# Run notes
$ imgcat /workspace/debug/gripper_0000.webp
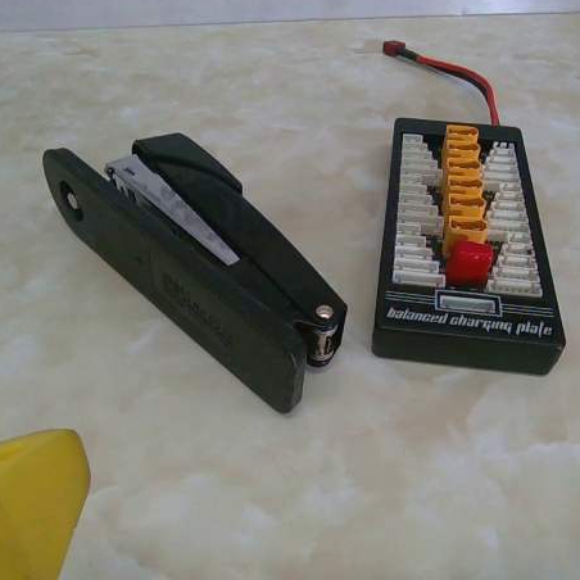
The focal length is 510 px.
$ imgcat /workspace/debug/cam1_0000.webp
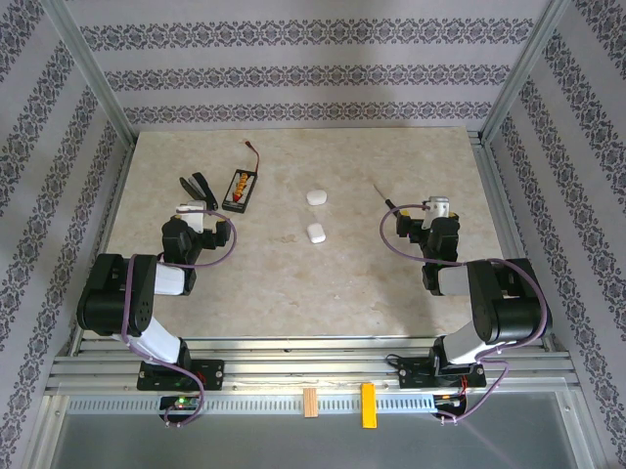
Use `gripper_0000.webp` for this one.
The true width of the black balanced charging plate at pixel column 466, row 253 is 3 inches.
